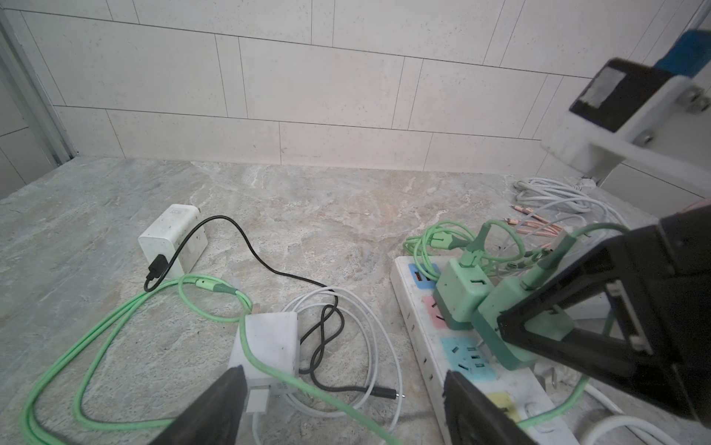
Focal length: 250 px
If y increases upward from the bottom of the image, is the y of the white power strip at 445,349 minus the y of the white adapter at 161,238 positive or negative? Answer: negative
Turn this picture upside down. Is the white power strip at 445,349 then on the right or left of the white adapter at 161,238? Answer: left
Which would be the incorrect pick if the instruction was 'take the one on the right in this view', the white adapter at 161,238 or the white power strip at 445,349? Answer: the white adapter
